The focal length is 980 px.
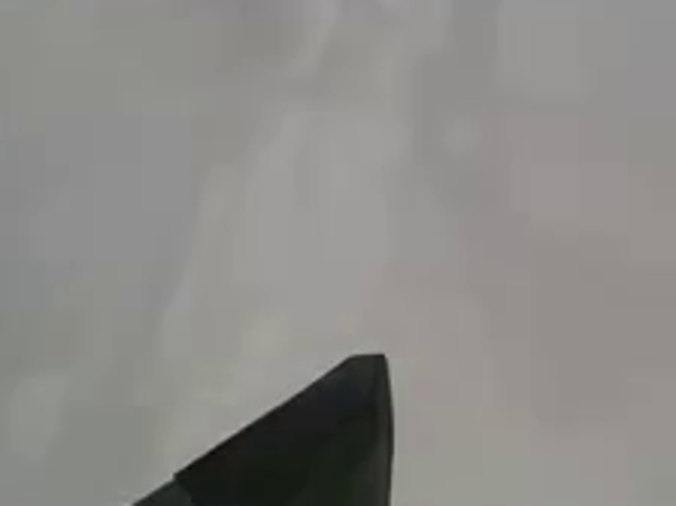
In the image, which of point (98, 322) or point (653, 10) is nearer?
point (98, 322)

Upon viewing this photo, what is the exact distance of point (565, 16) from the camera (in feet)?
1.439

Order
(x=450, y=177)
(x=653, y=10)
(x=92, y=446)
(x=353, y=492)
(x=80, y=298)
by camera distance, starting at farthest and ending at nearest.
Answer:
(x=653, y=10)
(x=450, y=177)
(x=80, y=298)
(x=92, y=446)
(x=353, y=492)

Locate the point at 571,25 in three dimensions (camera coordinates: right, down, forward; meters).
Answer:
(0.106, -0.103, 0.434)

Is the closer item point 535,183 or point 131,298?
point 131,298

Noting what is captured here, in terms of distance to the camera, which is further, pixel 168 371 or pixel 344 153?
pixel 344 153

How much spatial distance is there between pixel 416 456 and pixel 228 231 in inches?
4.23

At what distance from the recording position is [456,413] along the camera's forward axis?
0.312 metres

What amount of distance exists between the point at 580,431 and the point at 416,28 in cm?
20.1

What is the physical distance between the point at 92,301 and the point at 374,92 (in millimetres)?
141

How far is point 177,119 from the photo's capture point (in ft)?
1.279

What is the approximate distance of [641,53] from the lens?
426 mm

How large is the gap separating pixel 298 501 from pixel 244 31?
36.9cm

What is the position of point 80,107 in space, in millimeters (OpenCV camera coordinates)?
(-96, -56, 392)

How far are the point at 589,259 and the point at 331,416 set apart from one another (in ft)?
0.909

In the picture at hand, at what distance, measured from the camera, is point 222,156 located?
37.8 cm

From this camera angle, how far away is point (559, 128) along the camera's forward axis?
393mm

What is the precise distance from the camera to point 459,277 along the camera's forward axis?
34.5 cm

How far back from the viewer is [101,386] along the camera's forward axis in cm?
31.7

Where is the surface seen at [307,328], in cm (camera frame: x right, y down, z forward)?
(-0.9, 2.5, 33.1)

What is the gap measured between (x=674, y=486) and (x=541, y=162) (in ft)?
0.462

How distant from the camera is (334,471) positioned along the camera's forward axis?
0.268 feet

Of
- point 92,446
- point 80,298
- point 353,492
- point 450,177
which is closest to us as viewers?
point 353,492
